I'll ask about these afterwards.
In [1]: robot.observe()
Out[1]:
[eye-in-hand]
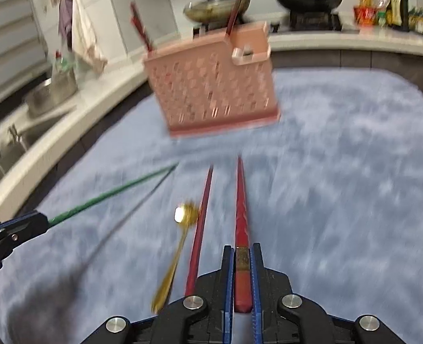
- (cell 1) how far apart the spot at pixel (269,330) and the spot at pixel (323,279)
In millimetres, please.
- ~125 mm
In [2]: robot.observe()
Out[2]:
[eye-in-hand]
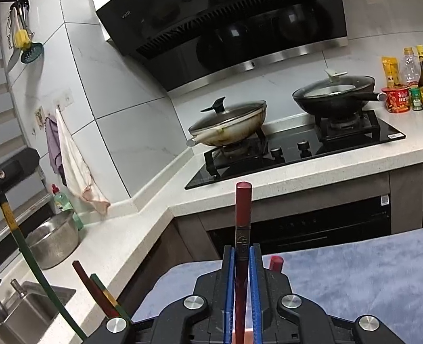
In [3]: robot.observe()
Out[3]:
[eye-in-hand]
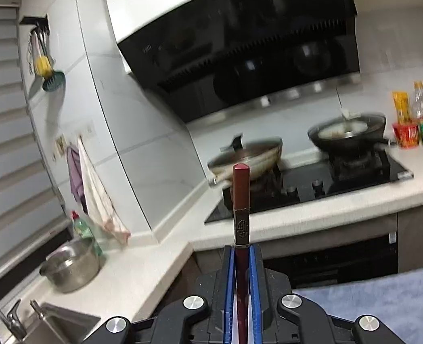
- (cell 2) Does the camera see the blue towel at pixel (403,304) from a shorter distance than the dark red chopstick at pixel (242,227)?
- no
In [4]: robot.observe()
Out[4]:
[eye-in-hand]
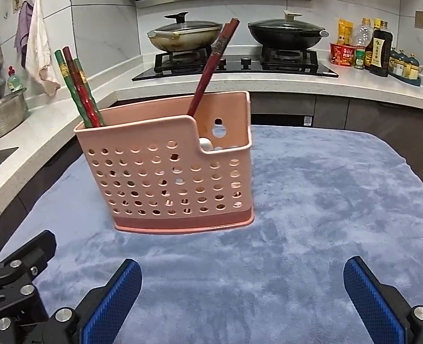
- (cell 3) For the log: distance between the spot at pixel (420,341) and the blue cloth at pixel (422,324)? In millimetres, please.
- ~37 mm
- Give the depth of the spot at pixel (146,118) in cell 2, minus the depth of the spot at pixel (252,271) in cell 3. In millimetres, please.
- 950 mm
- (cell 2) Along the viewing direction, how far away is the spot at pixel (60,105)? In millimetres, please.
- ~786 mm
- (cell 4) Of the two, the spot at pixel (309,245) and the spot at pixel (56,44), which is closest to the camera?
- the spot at pixel (309,245)
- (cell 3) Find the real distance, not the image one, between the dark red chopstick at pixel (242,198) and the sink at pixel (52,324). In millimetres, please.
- ~930 mm
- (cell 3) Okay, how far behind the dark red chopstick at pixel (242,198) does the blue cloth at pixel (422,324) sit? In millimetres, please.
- ~131 mm
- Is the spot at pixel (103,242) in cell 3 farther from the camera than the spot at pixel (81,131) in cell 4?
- yes
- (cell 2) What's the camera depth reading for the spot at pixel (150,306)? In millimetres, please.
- ~462 mm
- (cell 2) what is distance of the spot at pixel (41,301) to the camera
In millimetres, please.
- ~540 mm
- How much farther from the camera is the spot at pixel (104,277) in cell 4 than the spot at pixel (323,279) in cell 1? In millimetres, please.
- 81 mm
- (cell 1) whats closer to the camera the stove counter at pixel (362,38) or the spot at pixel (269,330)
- the spot at pixel (269,330)
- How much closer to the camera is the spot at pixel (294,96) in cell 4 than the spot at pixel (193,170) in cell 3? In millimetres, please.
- 553 mm
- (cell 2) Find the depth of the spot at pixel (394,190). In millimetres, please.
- ~574 mm
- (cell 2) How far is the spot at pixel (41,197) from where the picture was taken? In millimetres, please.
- ~948 mm
